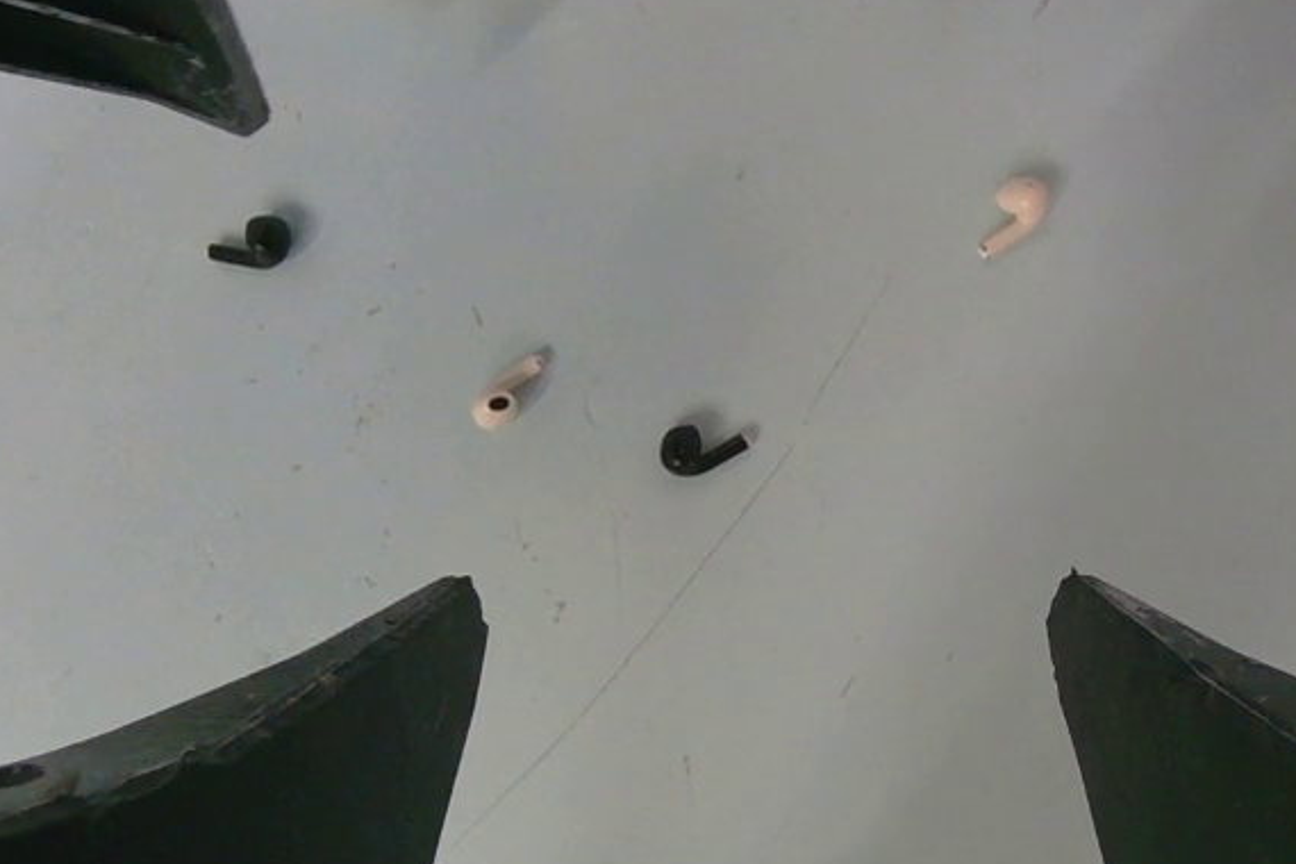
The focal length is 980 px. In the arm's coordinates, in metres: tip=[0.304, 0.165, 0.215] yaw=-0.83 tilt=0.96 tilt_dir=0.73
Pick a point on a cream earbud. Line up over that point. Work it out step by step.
Cream earbud: at (1024, 194)
Going straight down, the gripper lands at: (762, 574)
Gap right in the image ~ 0.094 m
Gap up in the image ~ 0.135 m
Image right, in the arm's axes = (cos(yaw), sin(yaw)) = (cos(-0.83), sin(-0.83)) = (0.675, -0.738)
Image up, in the arm's axes = (-sin(yaw), cos(yaw)) = (0.738, 0.675)
Move = gap right * image right + gap up * image up = 0.094 * (0.675, -0.738) + 0.135 * (0.738, 0.675) = (0.163, 0.022) m
Goal = tip + move = (0.304, 0.165) + (0.163, 0.022) = (0.467, 0.187) m
Length of the move = sqrt(0.163**2 + 0.022**2) = 0.164 m
Lined up to begin with (within 0.02 m)? 0.164 >= 0.02, so no
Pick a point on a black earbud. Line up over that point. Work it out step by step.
Black earbud: at (690, 458)
Going straight down, the gripper lands at: (762, 574)
Gap right in the image ~ -0.025 m
Gap up in the image ~ 0.041 m
Image right, in the arm's axes = (cos(yaw), sin(yaw)) = (cos(-0.83), sin(-0.83)) = (0.675, -0.738)
Image up, in the arm's axes = (-sin(yaw), cos(yaw)) = (0.738, 0.675)
Move = gap right * image right + gap up * image up = -0.025 * (0.675, -0.738) + 0.041 * (0.738, 0.675) = (0.013, 0.046) m
Goal = tip + move = (0.304, 0.165) + (0.013, 0.046) = (0.317, 0.211) m
Length of the move = sqrt(0.013**2 + 0.046**2) = 0.048 m
Lined up to begin with (within 0.02 m)? 0.048 >= 0.02, so no
